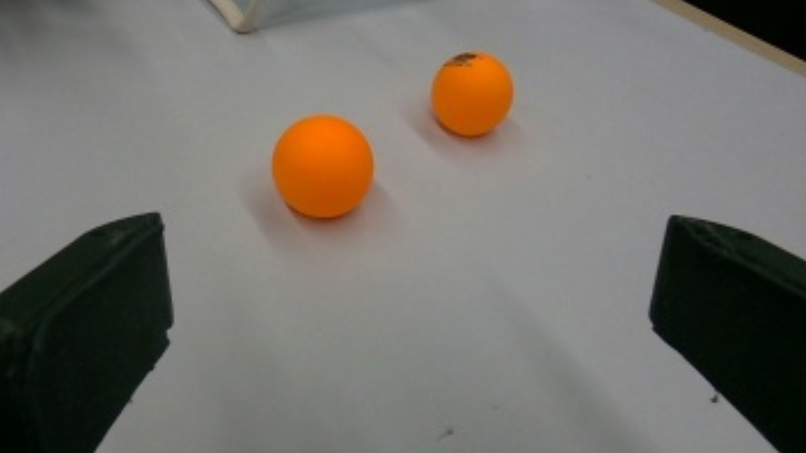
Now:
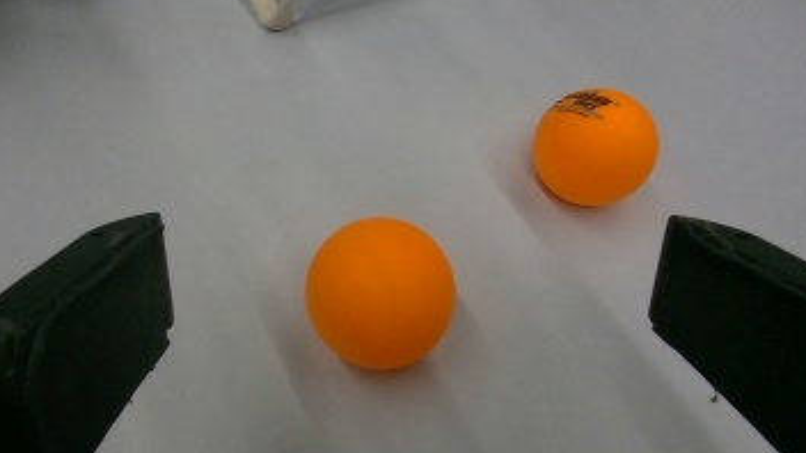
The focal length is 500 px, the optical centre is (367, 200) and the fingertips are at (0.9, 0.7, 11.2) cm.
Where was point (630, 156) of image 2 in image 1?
[493, 95]
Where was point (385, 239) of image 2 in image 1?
[327, 126]
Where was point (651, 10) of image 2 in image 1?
[524, 27]
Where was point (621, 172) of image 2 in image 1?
[489, 107]
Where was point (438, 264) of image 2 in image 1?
[362, 141]
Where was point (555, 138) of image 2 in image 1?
[443, 85]
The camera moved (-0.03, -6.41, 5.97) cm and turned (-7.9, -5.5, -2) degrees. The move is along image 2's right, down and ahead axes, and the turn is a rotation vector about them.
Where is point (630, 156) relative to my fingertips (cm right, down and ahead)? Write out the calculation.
Same point in image 1: (493, 95)
Lens distortion: small
Without the rotation = (493, 95) rotated by (7.9, 5.5, 2) degrees = (557, 22)
Shift in y = 22 − 156 = -134 px
Pixels from centre = 22 − 200 = -178 px
Depth = (focal length × move down − pixels from centre × move ahead) ÷ shift = (500 × (-6.41) − (-178) × 5.97) ÷ (-134) = (-3205 − (-1062.66)) ÷ (-134) = -2142.34 ÷ (-134) = 16.0 cm
Right of the camera = (x − centre x) × depth ÷ focal length = (630 − 367) × 16.0 ÷ 500 = 8.4 cm
Down from the camera = (y − centre y) × depth ÷ focal length = (156 − 200) × 16.0 ÷ 500 = -1.4 cm
Offset = (right, down, depth) − fingertips = (8.4, -1.4, 16.0) − (0.9, 0.7, 11.2) = (7.5, -2.1, 4.8) cm
Between the fingers? no
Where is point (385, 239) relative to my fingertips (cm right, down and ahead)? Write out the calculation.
Same point in image 1: (327, 126)
Lens distortion: small
Without the rotation = (327, 126) rotated by (7.9, 5.5, 2) degrees = (379, 53)
Shift in y = 53 − 239 = -186 px
Pixels from centre = 53 − 200 = -147 px
Depth = (focal length × move down − pixels from centre × move ahead) ÷ shift = (500 × (-6.41) − (-147) × 5.97) ÷ (-186) = (-3205 − (-877.59)) ÷ (-186) = -2327.41 ÷ (-186) = 12.5 cm
Right of the camera = (x − centre x) × depth ÷ focal length = (385 − 367) × 12.5 ÷ 500 = 0.5 cm
Down from the camera = (y − centre y) × depth ÷ focal length = (239 − 200) × 12.5 ÷ 500 = 1.0 cm
Offset = (right, down, depth) − fingertips = (0.5, 1.0, 12.5) − (0.9, 0.7, 11.2) = (-0.4, 0.3, 1.3) cm
Between the fingers? maybe
